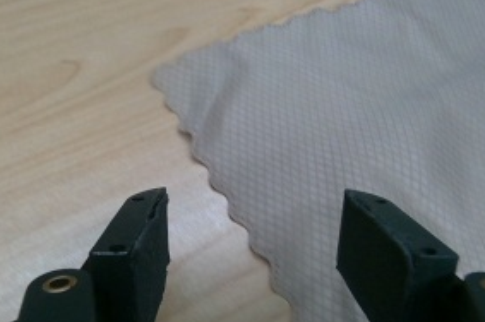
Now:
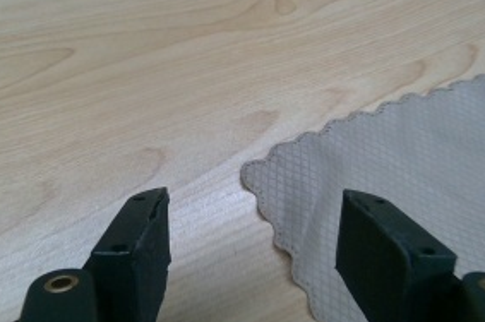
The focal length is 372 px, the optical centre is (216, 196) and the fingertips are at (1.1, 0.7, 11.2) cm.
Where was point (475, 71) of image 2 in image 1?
out of view
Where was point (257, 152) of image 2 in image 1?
[168, 58]
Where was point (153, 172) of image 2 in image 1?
[68, 78]
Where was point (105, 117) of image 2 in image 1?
[26, 37]
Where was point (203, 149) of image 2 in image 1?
[116, 60]
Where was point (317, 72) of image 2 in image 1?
out of view
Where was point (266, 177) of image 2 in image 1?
[174, 77]
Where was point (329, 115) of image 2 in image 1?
[239, 29]
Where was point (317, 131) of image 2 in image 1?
[226, 40]
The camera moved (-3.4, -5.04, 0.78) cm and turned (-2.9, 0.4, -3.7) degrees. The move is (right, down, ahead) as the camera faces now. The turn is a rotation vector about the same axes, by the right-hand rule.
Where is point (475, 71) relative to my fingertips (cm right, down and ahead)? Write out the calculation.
In image 1: out of view, so can't triangulate
Depth by eye ≈ 17.8 cm
Right of the camera ≈ 12.6 cm
Down from the camera ≈ -6.1 cm
Offset = (right, down, depth) - fingertips = (12.6, -6.1, 17.8) - (1.1, 0.7, 11.2) = (11.5, -6.8, 6.6) cm
Would closing now pinch that exact spot? no
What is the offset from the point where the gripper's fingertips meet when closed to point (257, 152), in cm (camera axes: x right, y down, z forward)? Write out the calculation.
In image 1: (168, 58)
Lens distortion: small
With the camera's turn undone = (168, 58) rotated by (2.9, -0.4, 3.7) degrees = (174, 33)
Disparity in y = 33 - 152 = -119 px
Pixels from centre = 33 - 196 = -163 px
Depth = (focal length × move down - pixels from centre × move ahead) / disparity = (372 × (-5.04) - (-163) × 0.78) / (-119) = (-1874.88 - (-127.14)) / (-119) = -1747.74 / (-119) = 14.7 cm
Right of the camera = (x - centre x) × depth / focal length = (257 - 216) × 14.7 / 372 = 1.6 cm
Down from the camera = (y - centre y) × depth / focal length = (152 - 196) × 14.7 / 372 = -1.7 cm
Offset = (right, down, depth) - fingertips = (1.6, -1.7, 14.7) - (1.1, 0.7, 11.2) = (0.5, -2.4, 3.5) cm
Would closing now pinch that exact spot? no
